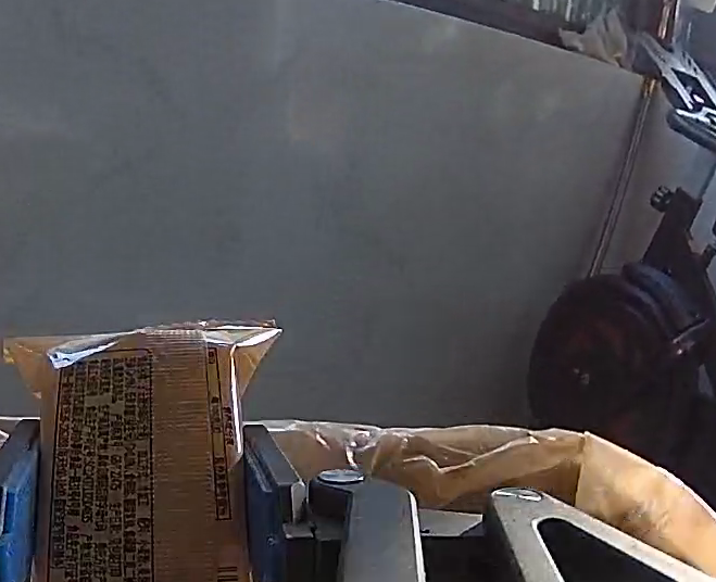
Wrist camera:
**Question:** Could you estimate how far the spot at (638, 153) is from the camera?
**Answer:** about 1.952 m

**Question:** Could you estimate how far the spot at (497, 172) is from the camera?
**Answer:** about 1.781 m

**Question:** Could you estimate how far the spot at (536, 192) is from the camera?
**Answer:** about 1.863 m

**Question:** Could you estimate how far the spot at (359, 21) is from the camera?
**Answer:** about 1.486 m

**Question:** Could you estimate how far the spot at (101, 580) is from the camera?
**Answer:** about 0.118 m

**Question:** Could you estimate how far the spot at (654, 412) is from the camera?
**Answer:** about 1.620 m

